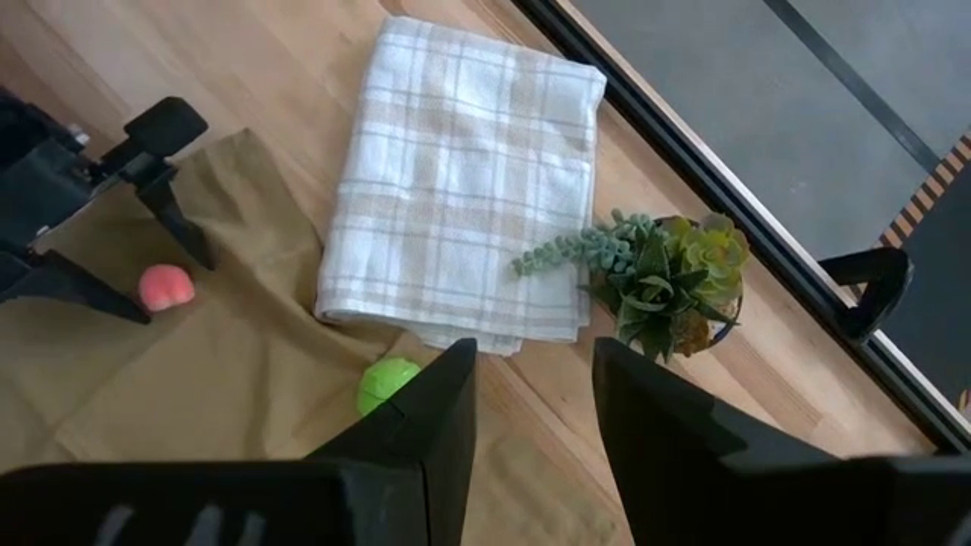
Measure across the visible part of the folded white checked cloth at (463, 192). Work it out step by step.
Actual size: about 20.2 cm
Endpoints: (344, 164), (591, 222)
Size in pixels = sqrt((591 - 344)^2 + (222 - 164)^2) = 254 px
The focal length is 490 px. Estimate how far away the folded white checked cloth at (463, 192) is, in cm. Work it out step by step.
Depth = focal length * actual size / size in pixels = 490 * 20.2 / 254 = 39.0 cm
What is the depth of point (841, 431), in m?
0.43
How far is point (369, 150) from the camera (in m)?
0.38
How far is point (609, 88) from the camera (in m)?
0.43
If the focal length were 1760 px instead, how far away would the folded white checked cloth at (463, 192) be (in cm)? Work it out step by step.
Depth = focal length * actual size / size in pixels = 1760 * 20.2 / 254 = 140.0 cm
